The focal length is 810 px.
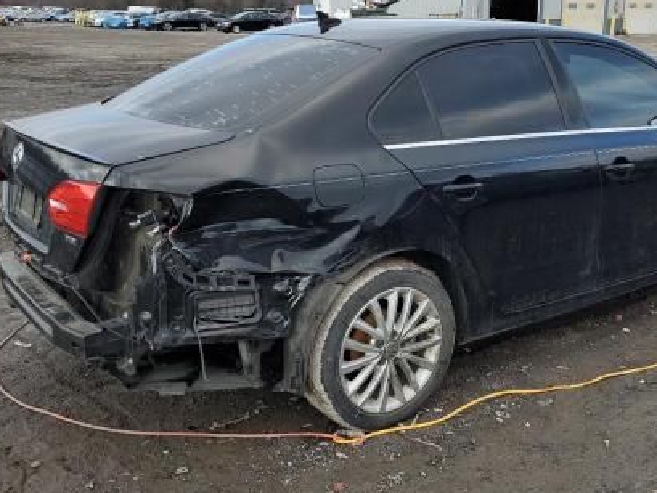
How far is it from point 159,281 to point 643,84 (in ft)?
9.46

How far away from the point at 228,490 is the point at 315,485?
1.07 ft

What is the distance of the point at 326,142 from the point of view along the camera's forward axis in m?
3.21

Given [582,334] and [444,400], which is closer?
[444,400]

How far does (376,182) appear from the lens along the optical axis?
3.25m

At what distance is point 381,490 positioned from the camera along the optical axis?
312 centimetres

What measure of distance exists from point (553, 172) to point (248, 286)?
1607 mm

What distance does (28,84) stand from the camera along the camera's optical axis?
17.3 meters

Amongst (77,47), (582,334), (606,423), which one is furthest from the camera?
(77,47)

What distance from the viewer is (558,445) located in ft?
11.1

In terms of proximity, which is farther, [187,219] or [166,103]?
[166,103]

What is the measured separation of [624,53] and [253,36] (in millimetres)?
2029

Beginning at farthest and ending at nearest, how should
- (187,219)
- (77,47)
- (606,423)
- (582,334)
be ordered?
(77,47), (582,334), (606,423), (187,219)

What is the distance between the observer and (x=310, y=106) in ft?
10.7

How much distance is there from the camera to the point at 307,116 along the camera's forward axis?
3.23m

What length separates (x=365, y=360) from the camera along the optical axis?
3.38 meters

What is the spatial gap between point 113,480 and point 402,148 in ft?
5.69

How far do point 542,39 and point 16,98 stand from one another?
1286 centimetres

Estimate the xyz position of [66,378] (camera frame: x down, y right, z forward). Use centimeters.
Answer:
(63, -124, 401)

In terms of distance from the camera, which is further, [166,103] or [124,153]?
[166,103]

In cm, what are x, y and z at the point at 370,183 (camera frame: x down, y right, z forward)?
(-25, 17, 324)

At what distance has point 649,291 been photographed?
5048 mm

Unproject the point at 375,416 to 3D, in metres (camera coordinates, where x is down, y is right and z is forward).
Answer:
(0.72, 0.20, 3.45)
